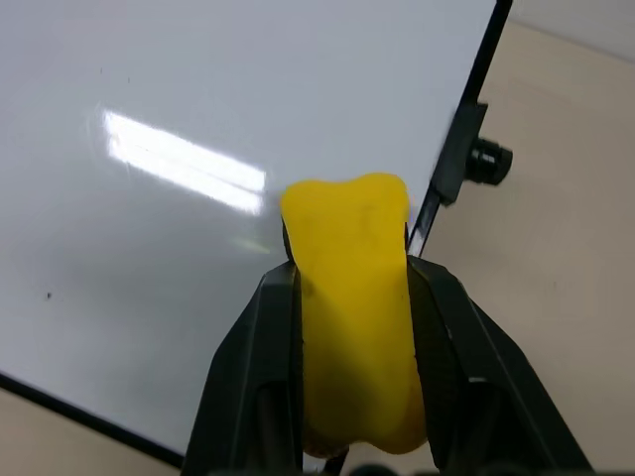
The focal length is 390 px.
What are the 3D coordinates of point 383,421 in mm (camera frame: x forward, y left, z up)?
(83, -15, -40)

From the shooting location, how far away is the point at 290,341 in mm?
68

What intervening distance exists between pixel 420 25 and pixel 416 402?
0.12 m

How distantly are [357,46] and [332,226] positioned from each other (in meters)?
0.07

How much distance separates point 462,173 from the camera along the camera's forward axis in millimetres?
121

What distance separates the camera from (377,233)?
9.8 centimetres

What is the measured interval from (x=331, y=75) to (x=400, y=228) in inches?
2.36

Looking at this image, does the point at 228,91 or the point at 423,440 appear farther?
the point at 228,91

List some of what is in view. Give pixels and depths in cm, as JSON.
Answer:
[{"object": "black knob", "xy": [489, 157], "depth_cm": 12.1}, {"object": "yellow eraser", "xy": [354, 297], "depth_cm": 9.1}]

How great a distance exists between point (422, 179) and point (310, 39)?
60 mm

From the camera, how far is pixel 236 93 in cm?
12.7

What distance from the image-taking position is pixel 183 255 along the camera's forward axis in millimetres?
118

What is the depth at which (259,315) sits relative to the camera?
74mm

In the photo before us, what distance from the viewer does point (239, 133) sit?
0.411 ft

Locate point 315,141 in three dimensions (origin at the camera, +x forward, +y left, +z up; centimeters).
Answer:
(12.6, -0.1, 3.1)

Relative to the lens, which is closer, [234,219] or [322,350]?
[322,350]

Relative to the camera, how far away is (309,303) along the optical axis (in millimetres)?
91
